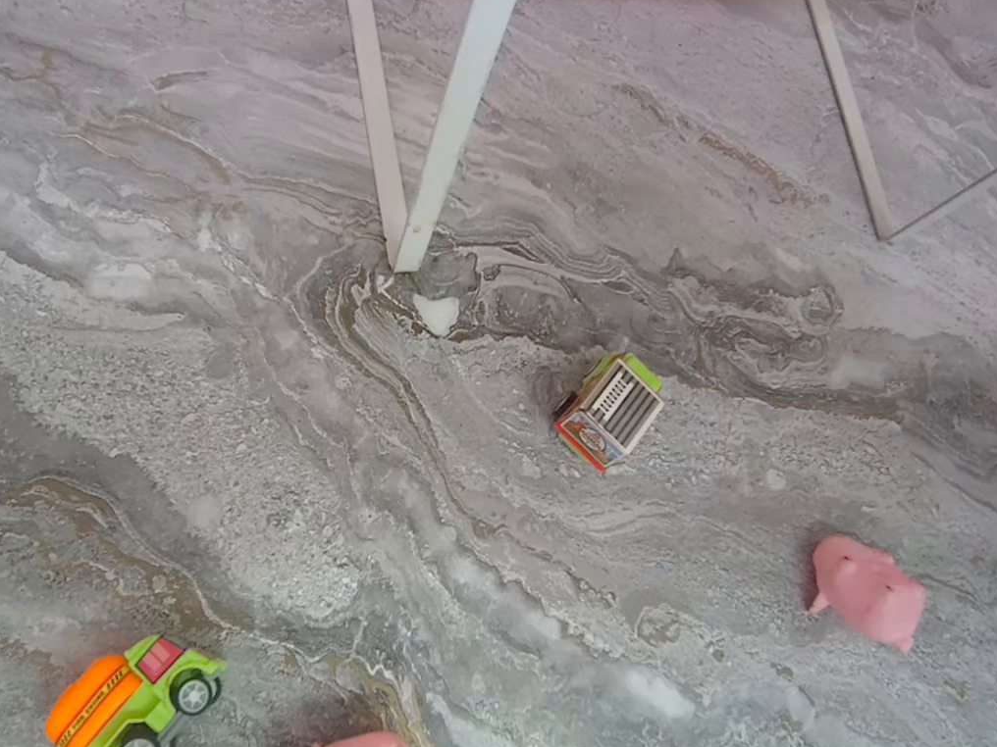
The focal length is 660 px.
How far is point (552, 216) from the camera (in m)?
0.321
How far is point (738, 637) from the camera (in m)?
0.293
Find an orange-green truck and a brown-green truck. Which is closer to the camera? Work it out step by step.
Orange-green truck: pixel (132, 711), depth: about 20.7 cm
Brown-green truck: pixel (607, 412), depth: about 26.1 cm
Depths: 20.7 < 26.1
Closer to the camera: orange-green truck
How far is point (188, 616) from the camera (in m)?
0.241
